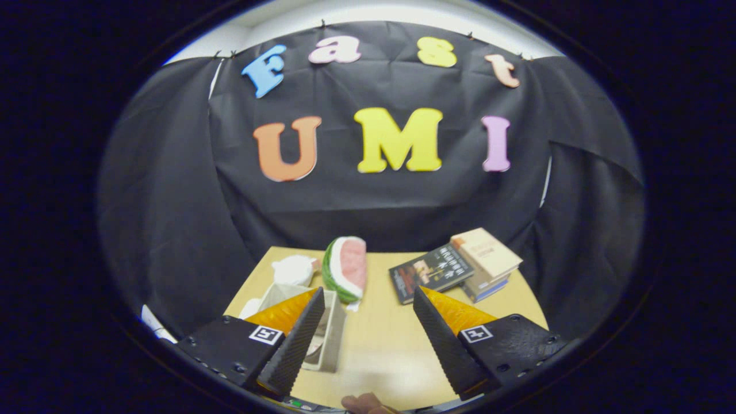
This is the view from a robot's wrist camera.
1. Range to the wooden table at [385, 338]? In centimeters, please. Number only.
40.6
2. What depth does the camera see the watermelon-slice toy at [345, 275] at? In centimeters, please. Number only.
53.6
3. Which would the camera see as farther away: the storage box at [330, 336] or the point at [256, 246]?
point at [256, 246]
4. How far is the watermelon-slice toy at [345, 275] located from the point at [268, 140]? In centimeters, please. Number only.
72.1
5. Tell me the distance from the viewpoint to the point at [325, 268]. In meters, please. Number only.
0.546
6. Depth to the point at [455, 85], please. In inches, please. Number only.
22.2
